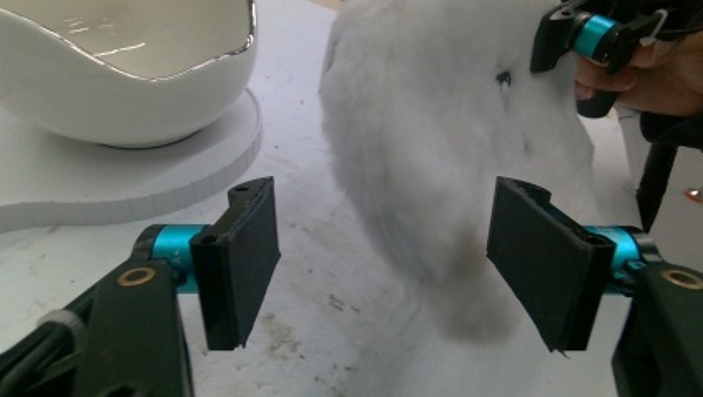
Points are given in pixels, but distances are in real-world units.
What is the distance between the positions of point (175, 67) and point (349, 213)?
14.3 cm

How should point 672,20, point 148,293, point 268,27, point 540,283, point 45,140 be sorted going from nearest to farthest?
point 148,293 → point 540,283 → point 672,20 → point 45,140 → point 268,27

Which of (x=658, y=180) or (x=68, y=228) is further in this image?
(x=658, y=180)

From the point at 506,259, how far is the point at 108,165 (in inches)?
7.60

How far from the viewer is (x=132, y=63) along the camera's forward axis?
218 millimetres

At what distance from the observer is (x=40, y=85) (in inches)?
5.64

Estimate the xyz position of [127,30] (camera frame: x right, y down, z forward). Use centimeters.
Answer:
(-14.1, -10.6, 22.5)

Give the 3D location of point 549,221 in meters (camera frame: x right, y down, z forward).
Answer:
(0.045, 0.005, 0.081)

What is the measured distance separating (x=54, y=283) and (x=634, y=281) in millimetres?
199

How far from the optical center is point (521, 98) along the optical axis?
16.1cm

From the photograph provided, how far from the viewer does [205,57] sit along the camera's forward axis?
22.5 centimetres

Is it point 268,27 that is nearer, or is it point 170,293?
point 170,293

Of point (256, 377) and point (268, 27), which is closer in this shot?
point (256, 377)

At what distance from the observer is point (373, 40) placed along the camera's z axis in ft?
0.41

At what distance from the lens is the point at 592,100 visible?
9.13 inches

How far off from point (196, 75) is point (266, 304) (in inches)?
4.30

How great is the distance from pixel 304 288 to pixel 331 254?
25 millimetres

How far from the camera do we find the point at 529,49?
0.513ft

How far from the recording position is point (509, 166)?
158mm

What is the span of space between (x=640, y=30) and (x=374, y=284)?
0.16 m

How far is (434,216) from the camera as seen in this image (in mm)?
129

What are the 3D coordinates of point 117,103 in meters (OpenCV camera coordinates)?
(-0.100, -0.040, 0.152)

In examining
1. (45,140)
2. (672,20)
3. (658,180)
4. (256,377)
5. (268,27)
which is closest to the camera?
(256,377)
